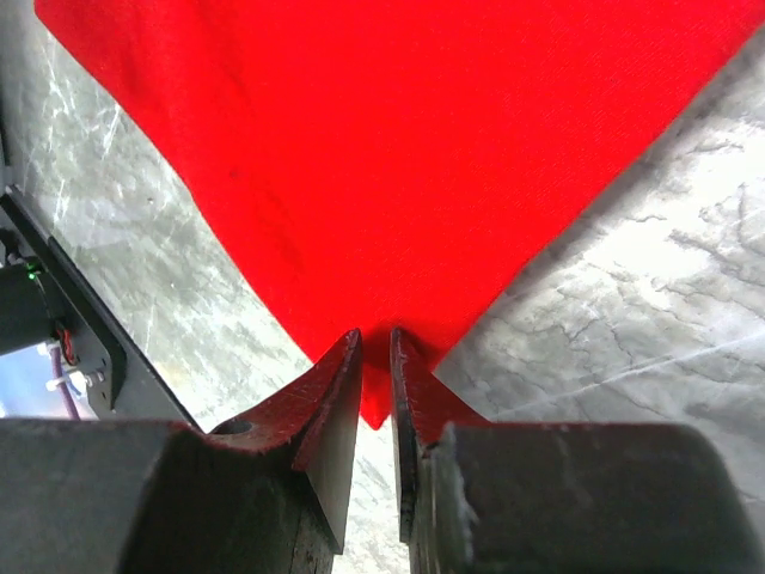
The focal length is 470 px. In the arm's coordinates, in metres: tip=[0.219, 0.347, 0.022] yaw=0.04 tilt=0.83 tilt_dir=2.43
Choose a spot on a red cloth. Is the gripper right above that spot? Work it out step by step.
Red cloth: at (380, 154)
Where the gripper would land: (383, 338)
Offset right in the image ≈ 0.002 m
Offset up in the image ≈ 0.058 m
Image right, in the arm's axes = (cos(yaw), sin(yaw)) = (cos(0.04), sin(0.04)) = (0.999, 0.040)
Image up, in the arm's axes = (-sin(yaw), cos(yaw)) = (-0.040, 0.999)
Move = offset right × image right + offset up × image up = 0.002 × (0.999, 0.040) + 0.058 × (-0.040, 0.999) = (0.000, 0.058) m
New position = tip + move = (0.219, 0.347) + (0.000, 0.058) = (0.219, 0.405) m
Distance to move = √(0.000² + 0.058²) = 0.058 m
Lined up (within 0.02 m)? 0.058 ≥ 0.02, so no
